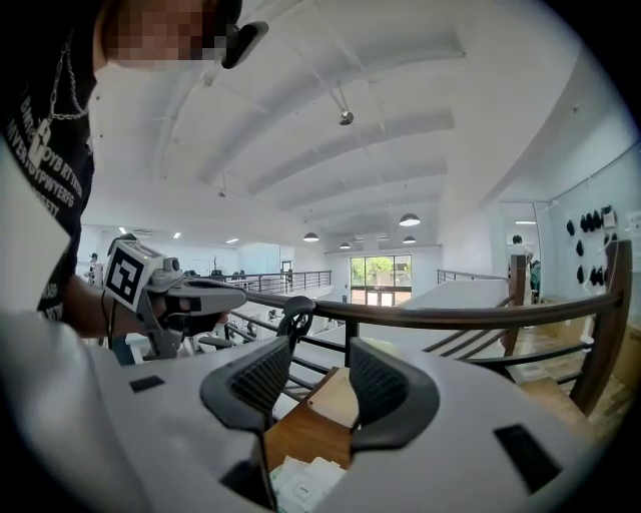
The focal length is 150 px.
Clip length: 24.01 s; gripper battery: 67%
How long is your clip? 24.01 s
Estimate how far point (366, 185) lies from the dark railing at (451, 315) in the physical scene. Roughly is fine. 4.2 metres
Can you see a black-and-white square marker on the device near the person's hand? Yes, you can.
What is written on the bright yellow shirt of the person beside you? The person's shirt is black, not bright yellow, and it has white lettering on it.
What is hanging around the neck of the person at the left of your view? A silvery chain with a pendant is hanging around the person's neck, over their shirt.
